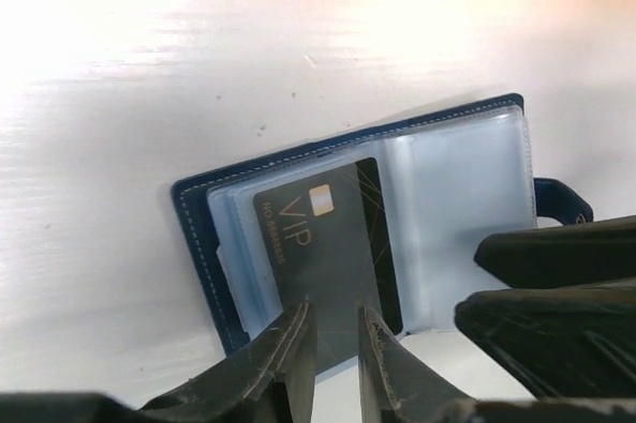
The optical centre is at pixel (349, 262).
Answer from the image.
The thin credit card's position minus the fingertip position, in camera axes x right, y down, z forward, units of centimeters: what is it?
-0.6, -3.2, 3.4
